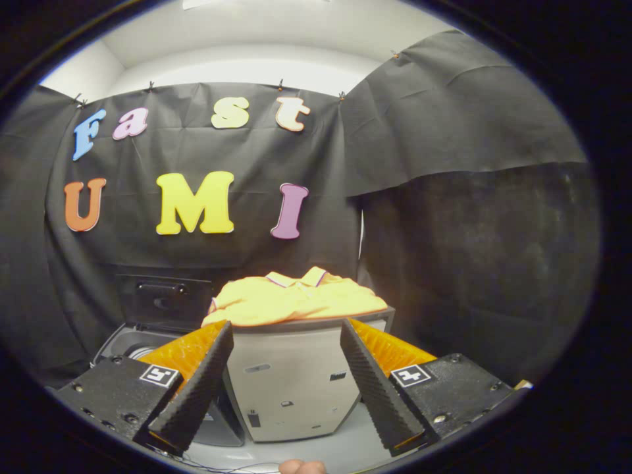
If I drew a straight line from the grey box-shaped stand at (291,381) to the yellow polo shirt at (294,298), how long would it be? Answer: Approximately 0.225 m.
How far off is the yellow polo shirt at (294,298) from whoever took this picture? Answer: I'd estimate 0.422 m.
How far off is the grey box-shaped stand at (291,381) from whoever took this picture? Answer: 0.356 m from the camera.
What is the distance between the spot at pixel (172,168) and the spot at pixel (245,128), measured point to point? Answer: That's roughly 0.420 m.
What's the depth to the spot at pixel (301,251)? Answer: About 0.999 m from the camera.
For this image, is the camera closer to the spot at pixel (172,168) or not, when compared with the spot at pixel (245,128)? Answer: Yes.
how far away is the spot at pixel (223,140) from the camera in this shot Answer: Around 0.824 m.
